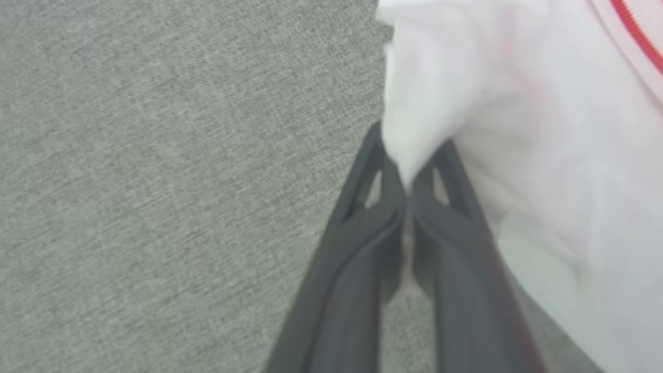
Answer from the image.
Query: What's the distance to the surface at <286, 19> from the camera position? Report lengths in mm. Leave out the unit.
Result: 165
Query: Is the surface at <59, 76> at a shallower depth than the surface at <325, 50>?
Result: No
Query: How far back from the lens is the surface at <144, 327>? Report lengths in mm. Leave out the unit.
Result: 172
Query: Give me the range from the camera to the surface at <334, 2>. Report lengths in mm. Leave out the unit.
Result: 160
